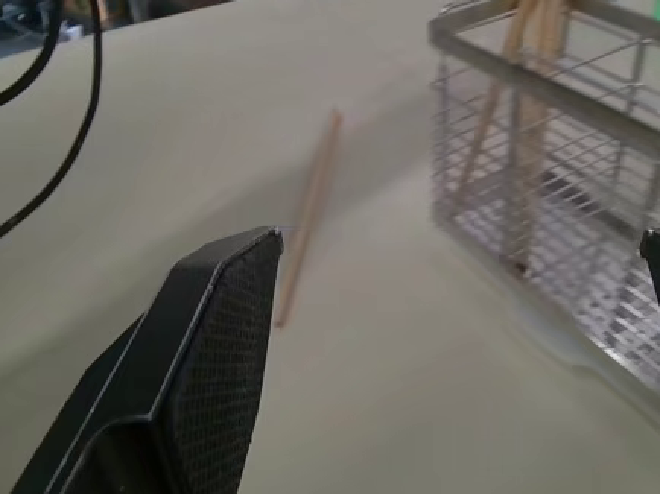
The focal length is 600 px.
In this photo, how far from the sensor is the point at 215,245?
0.09 meters

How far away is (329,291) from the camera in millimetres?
352

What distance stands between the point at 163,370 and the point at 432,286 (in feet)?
0.96

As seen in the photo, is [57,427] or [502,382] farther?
[502,382]

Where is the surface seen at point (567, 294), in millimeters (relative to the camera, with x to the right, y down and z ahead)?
(128, 25, 317)

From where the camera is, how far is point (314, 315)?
33.8cm

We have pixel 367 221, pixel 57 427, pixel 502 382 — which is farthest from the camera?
pixel 367 221

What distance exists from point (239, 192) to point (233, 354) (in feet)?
1.19

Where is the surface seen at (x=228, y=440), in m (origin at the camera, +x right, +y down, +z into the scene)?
(-0.012, 0.024, 0.076)

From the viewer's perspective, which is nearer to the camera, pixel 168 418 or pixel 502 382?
pixel 168 418

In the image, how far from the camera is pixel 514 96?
0.26 meters

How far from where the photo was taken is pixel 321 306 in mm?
343

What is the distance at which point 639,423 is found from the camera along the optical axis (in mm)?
266

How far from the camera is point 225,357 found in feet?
0.25

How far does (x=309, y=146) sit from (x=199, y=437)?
418mm

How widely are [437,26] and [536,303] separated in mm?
155

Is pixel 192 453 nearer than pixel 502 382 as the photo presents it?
Yes

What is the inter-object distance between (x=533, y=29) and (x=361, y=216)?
0.16 meters

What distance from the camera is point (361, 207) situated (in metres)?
0.41

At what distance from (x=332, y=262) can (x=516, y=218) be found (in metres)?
0.11

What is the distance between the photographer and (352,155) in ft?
1.50

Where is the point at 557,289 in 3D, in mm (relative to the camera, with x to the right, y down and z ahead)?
(123, 23, 320)

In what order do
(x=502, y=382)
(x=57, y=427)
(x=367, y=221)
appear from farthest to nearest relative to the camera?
1. (x=367, y=221)
2. (x=502, y=382)
3. (x=57, y=427)
